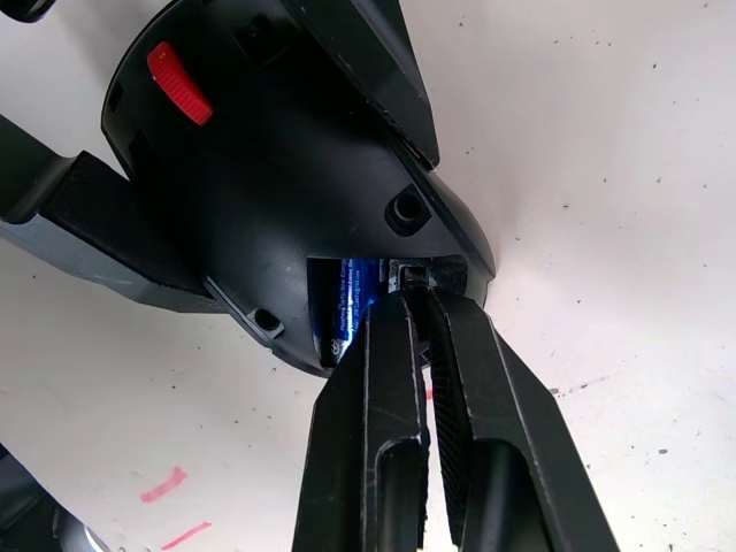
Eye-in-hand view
Using depth, how far is the small receiver at [412, 276] from pixel [260, 254]?
A) 2.3 cm B) 3.5 cm
B
Pixel [370, 276] from the battery at [351, 301], distance?
0.8 cm
How far from pixel [656, 393] is pixel [192, 374]?
A) 6.7 cm B) 13.9 cm
B
Depth ordering question: pixel [260, 254] in front of pixel [656, 393] relative to the camera?
A) No B) Yes
B
Tell me the depth offset from the battery at [351, 301] to pixel [192, 374].
A) 3.4 cm B) 2.2 cm
A
